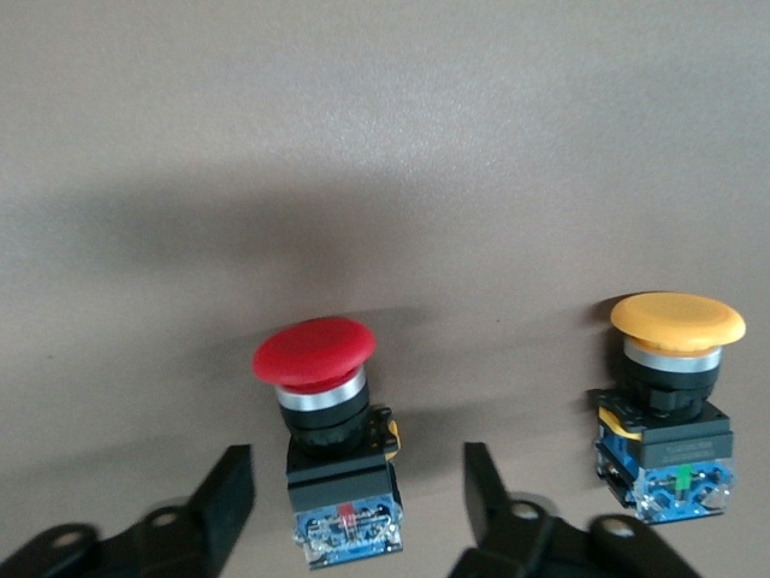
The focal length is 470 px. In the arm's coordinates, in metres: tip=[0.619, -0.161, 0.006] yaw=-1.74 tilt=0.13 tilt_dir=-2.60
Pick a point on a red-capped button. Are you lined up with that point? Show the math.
Red-capped button: at (321, 423)
Spot straight below the gripper: (357, 460)
Gap right in the image ≈ -0.010 m
Gap up in the image ≈ 0.025 m
Image right, in the arm's axes = (cos(yaw), sin(yaw)) = (cos(-1.74), sin(-1.74)) = (-0.168, -0.986)
Image up, in the arm's axes = (-sin(yaw), cos(yaw)) = (0.986, -0.168)
Move = gap right × image right + gap up × image up = -0.010 × (-0.168, -0.986) + 0.025 × (0.986, -0.168) = (0.026, 0.006) m
Goal = tip + move = (0.619, -0.161) + (0.026, 0.006) = (0.645, -0.155) m
Length of the move = √(0.026² + 0.006²) = 0.027 m
Lined up (within 0.02 m)? 0.027 ≥ 0.02, so no
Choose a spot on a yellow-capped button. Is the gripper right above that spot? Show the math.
Yellow-capped button: at (670, 390)
Spot straight below the gripper: (357, 460)
Gap right in the image ≈ 0.102 m
Gap up in the image ≈ 0.029 m
Image right, in the arm's axes = (cos(yaw), sin(yaw)) = (cos(-1.74), sin(-1.74)) = (-0.168, -0.986)
Image up, in the arm's axes = (-sin(yaw), cos(yaw)) = (0.986, -0.168)
Move = gap right × image right + gap up × image up = 0.102 × (-0.168, -0.986) + 0.029 × (0.986, -0.168) = (0.011, -0.105) m
Goal = tip + move = (0.619, -0.161) + (0.011, -0.105) = (0.630, -0.266) m
Length of the move = √(0.011² + (-0.105)²) = 0.106 m
Lined up (within 0.02 m)? 0.106 ≥ 0.02, so no
